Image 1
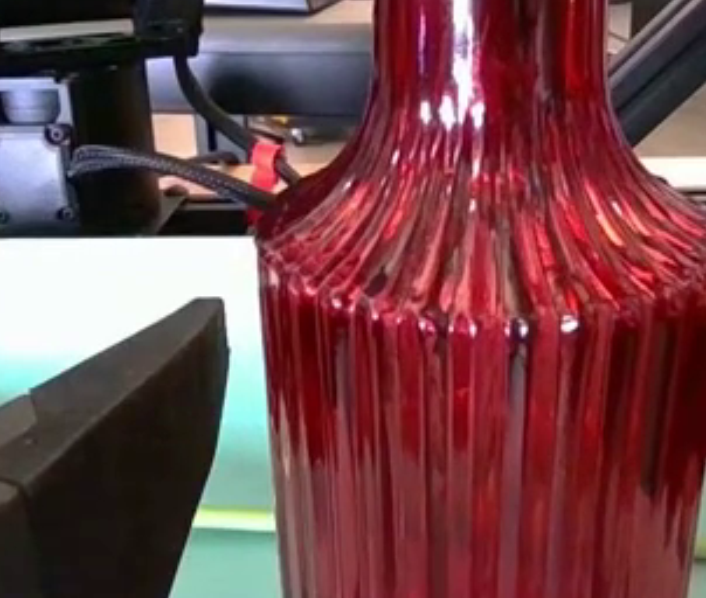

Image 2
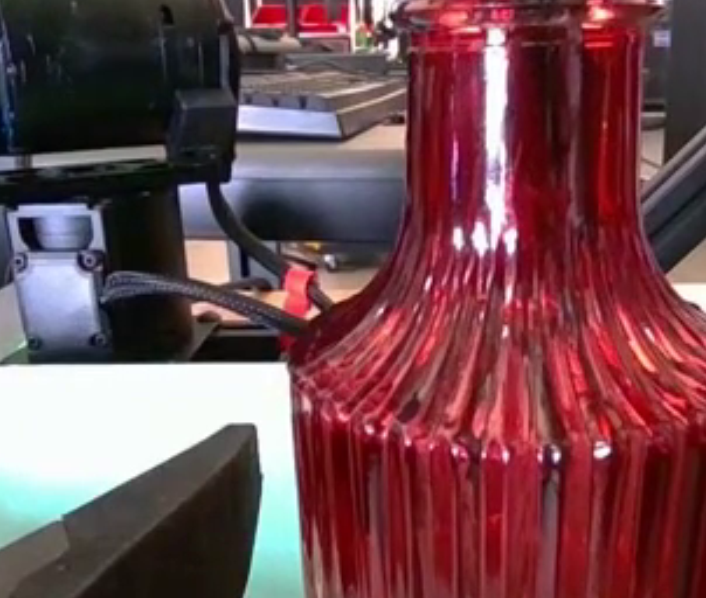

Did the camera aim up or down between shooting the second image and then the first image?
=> down
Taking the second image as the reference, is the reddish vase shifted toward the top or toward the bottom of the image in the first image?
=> toward the top
